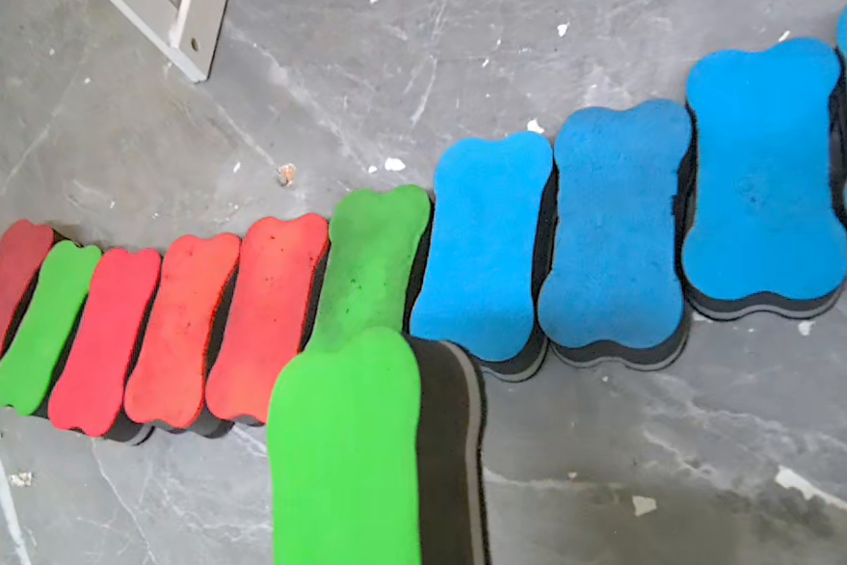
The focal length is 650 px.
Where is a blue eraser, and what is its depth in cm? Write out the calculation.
Location: (486, 259)
Endpoints: (430, 251), (544, 257)
Apparent size = √((544 − 430)² + (257 − 251)²) = 114 px
True size ≈ 3.5 cm
Distance from the camera = focal length × true size ÷ apparent size = 650 × 3.5 ÷ 114 = 20.0 cm
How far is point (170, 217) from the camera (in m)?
0.281
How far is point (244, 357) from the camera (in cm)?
21.7
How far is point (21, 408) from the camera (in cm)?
26.0
